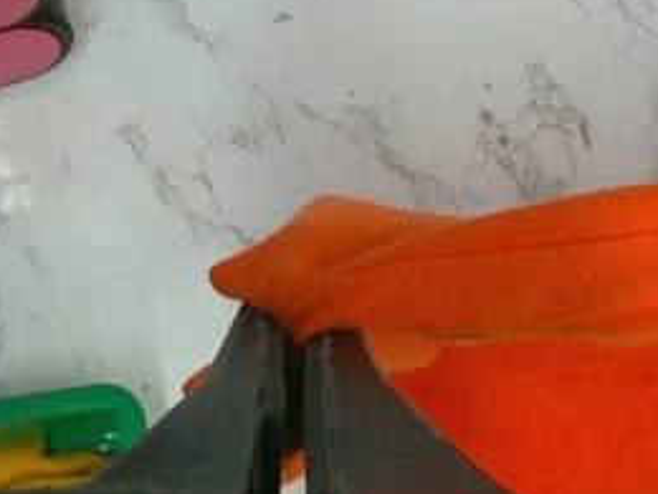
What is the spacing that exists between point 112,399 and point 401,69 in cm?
25.4

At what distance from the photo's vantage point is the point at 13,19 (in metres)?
0.483

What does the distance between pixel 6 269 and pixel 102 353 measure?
0.227 ft

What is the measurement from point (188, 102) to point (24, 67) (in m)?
0.092

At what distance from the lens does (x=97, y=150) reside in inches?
21.48

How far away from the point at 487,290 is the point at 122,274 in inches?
16.16

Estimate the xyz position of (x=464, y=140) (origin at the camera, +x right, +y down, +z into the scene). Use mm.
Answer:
(77, -61, 564)

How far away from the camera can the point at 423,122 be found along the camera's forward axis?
56.5 centimetres

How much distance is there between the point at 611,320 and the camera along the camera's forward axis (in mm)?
145

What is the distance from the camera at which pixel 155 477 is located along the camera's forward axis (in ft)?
0.266

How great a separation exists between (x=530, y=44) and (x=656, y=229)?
18.15 inches

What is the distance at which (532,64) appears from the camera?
58.1cm

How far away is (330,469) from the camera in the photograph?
83 millimetres

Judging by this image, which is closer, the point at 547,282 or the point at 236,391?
the point at 236,391

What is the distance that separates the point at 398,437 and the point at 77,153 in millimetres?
481

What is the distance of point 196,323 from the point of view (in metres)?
0.523

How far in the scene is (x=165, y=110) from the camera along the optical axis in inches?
21.88

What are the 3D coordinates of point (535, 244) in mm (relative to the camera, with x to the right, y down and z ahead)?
(29, -1, 141)

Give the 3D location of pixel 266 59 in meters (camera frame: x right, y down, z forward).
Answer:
(-0.036, -0.109, 0.569)
